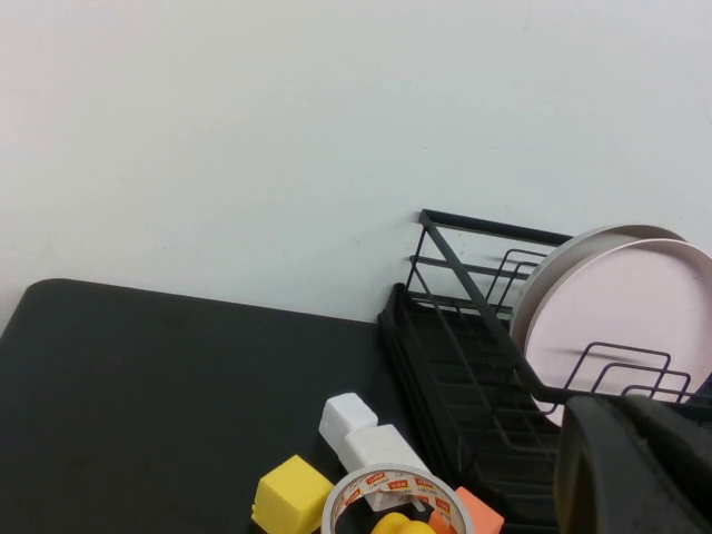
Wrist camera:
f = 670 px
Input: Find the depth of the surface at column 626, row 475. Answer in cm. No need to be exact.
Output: The depth is 8 centimetres.
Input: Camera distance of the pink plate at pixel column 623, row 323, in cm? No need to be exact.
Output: I'd estimate 60 centimetres.
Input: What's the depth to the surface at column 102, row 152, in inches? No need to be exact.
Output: I'd estimate 24 inches.
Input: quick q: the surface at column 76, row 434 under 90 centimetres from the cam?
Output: yes
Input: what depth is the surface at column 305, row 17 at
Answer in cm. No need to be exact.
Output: Roughly 58 centimetres from the viewpoint.
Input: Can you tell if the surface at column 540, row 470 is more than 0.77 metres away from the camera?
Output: no
